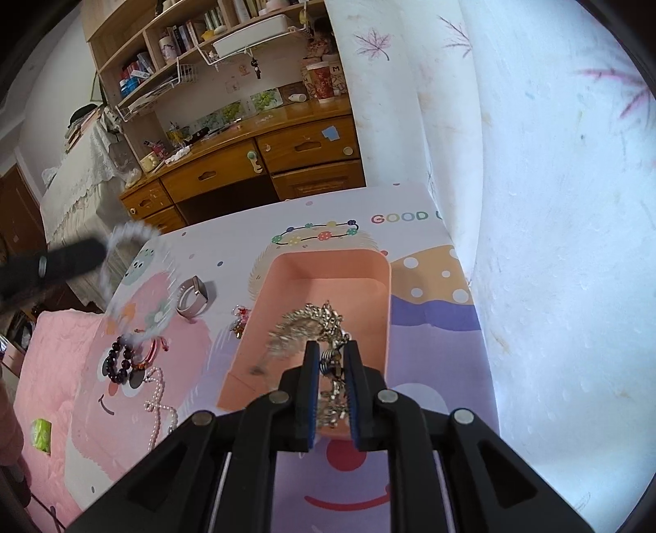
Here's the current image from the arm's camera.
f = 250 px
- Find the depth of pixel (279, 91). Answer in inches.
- Depth: 38.6 inches.
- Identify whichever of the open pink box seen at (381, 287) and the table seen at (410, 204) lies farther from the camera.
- The table is further away.
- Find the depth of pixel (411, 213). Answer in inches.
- It's about 13.5 inches away.
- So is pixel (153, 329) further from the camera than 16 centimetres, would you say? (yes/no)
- yes
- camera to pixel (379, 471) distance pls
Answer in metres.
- About 0.156 metres.
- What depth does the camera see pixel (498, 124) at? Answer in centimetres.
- 8.6 centimetres.
